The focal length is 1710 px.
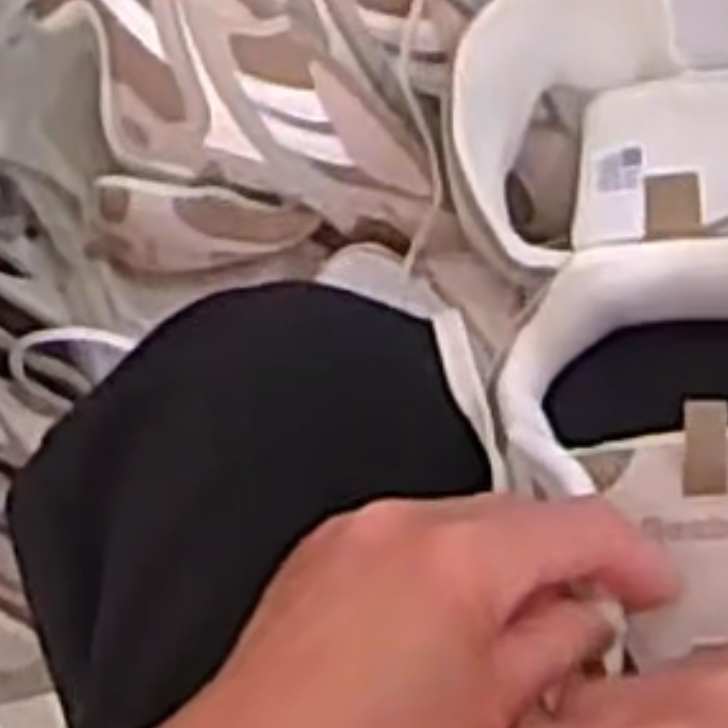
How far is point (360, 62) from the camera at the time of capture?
2.603ft

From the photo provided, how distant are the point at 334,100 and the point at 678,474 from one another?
15.63 inches

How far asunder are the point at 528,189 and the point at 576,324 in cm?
36.5

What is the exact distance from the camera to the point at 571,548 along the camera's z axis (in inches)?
15.61

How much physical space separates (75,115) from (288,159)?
0.125m

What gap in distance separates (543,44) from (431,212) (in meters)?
0.090

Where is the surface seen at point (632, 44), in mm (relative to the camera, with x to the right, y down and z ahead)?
(123, -146, 794)

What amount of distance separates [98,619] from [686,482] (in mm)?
173

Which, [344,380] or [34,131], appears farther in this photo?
[34,131]

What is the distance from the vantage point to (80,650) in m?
0.493

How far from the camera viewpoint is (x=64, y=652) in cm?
49.8

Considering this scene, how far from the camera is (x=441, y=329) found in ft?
1.558

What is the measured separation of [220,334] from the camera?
477 millimetres

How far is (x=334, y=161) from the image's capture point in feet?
2.608

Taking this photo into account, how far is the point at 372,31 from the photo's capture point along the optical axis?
79.4 cm

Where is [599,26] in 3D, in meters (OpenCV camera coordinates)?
(0.107, -0.152, 0.789)

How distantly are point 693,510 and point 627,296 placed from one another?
6.6 centimetres

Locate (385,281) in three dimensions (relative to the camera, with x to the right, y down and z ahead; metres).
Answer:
(0.010, -0.037, 0.785)

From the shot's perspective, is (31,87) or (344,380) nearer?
(344,380)

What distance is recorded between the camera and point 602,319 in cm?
47.3
